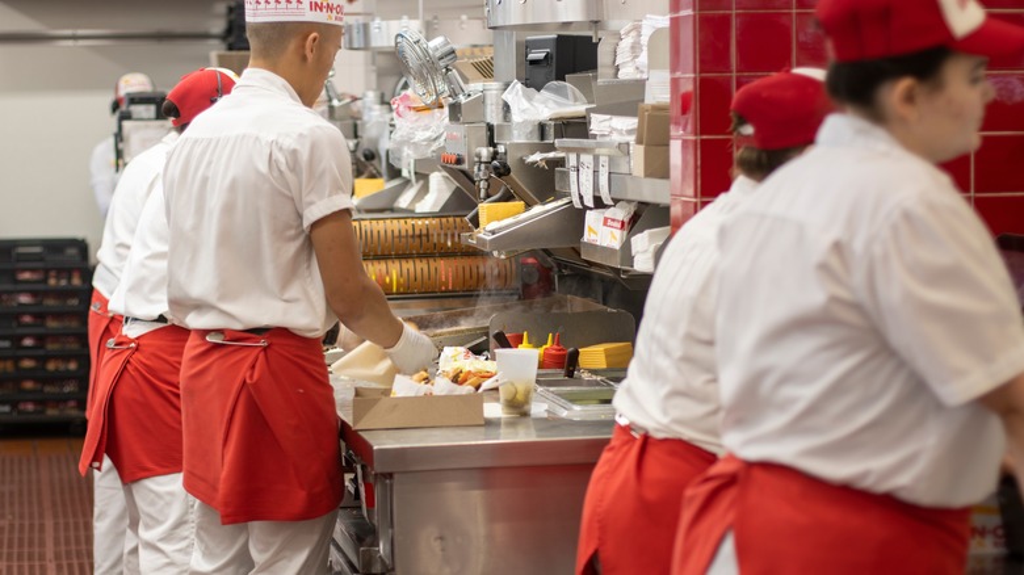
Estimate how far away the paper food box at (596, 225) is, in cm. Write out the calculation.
Edges: (596, 209), (589, 243)
Physical size ≈ 9.1 cm
Size in the image = √((596 - 589)² + (243 - 209)²) = 35 px
Focal length ≈ 1390 px
Depth = focal length · physical size / size in the image = 1390 · 9.1 / 35 = 361.4 cm
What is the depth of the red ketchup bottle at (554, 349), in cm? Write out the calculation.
Edges: (557, 332), (557, 369)
Physical size ≈ 10.1 cm
Size in the image = 369 - 332 = 37 px
Depth = focal length · physical size / size in the image = 1390 · 10.1 / 37 = 379.4 cm
